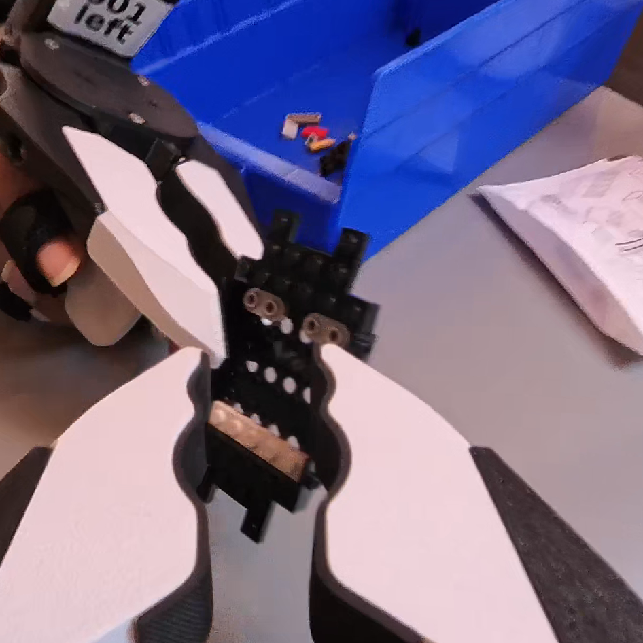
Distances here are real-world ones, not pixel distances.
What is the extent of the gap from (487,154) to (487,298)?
0.10 meters

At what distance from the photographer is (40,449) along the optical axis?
0.284 feet

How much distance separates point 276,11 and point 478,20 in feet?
0.71

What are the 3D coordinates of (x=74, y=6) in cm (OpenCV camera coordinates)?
(-9.3, -11.4, 21.0)

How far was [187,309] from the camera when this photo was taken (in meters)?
0.16

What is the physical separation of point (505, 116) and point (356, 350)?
23.2 cm

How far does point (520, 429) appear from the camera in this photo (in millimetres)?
224

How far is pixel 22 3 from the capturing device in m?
0.22

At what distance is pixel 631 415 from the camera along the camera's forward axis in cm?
22.8

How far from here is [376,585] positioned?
0.223ft

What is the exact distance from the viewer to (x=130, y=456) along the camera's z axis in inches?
3.42

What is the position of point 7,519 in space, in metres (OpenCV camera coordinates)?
(-0.046, 0.029, 0.073)

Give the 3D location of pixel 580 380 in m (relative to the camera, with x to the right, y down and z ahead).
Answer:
(0.107, 0.028, 0.242)

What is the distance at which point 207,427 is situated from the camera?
0.525 ft

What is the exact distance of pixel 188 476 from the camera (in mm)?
94
